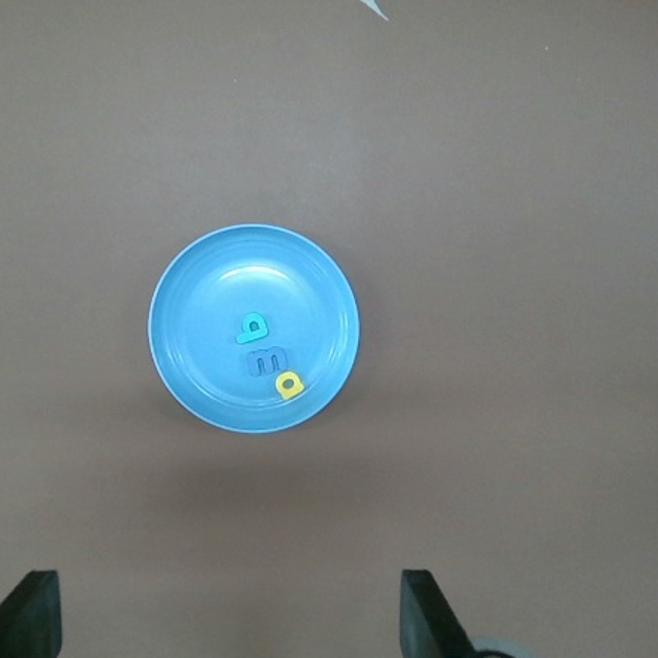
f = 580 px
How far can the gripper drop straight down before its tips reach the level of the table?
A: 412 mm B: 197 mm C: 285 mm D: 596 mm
A
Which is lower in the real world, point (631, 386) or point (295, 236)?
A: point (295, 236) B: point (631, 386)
B
